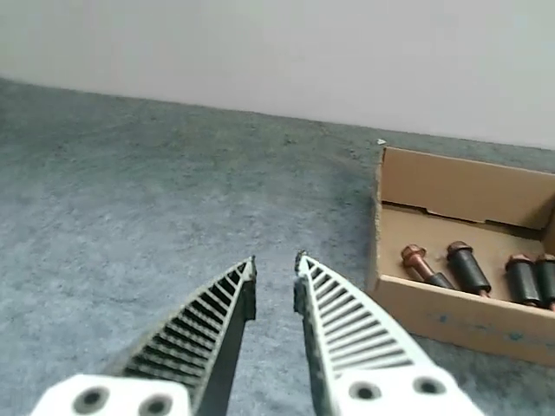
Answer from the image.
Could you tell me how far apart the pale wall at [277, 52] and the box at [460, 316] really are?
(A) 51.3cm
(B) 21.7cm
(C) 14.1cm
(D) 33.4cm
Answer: (D) 33.4cm
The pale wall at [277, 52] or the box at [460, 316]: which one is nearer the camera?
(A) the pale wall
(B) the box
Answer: (B) the box
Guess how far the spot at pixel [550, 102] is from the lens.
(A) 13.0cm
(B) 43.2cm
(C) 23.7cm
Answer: (B) 43.2cm
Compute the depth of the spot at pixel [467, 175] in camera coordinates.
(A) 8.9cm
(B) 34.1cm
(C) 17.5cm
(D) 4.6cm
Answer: (B) 34.1cm
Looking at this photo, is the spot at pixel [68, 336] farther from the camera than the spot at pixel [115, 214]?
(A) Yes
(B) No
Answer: (B) No
